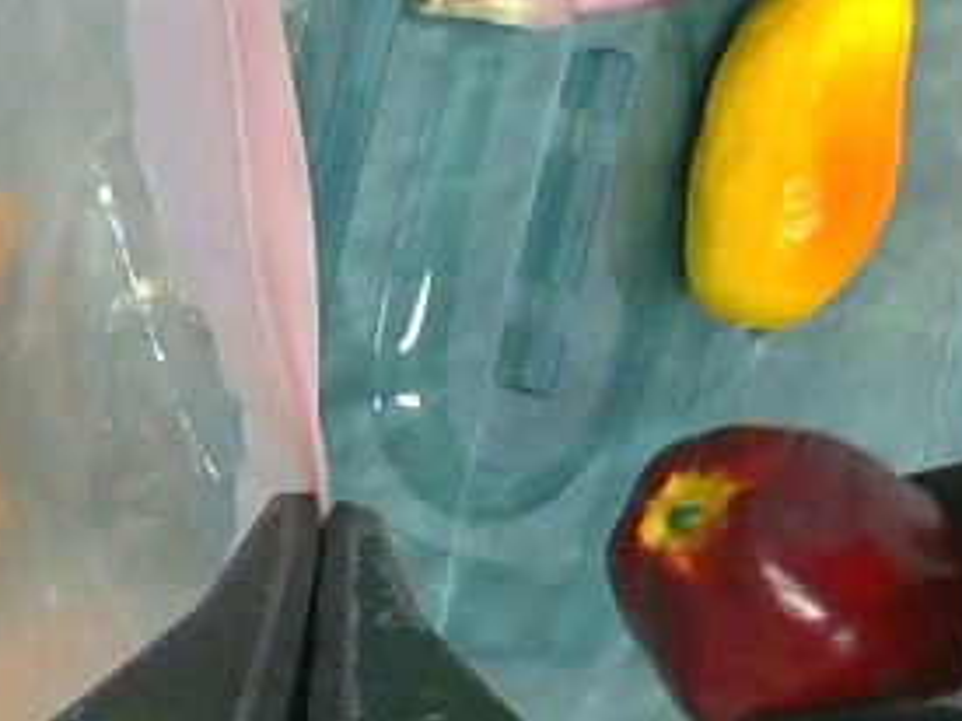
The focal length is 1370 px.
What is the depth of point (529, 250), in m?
0.410
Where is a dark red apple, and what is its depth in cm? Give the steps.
Position in the image: (792, 579)
Edges: (619, 605), (958, 536)
Apparent size = √((958 - 619)² + (605 - 536)²) = 346 px
Physical size ≈ 7.2 cm
Depth = focal length × physical size / apparent size = 1370 × 7.2 / 346 = 28.5 cm
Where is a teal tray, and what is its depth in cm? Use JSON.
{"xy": [519, 344], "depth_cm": 41.4}
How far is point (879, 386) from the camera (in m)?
0.517
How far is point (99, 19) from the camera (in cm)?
33.7
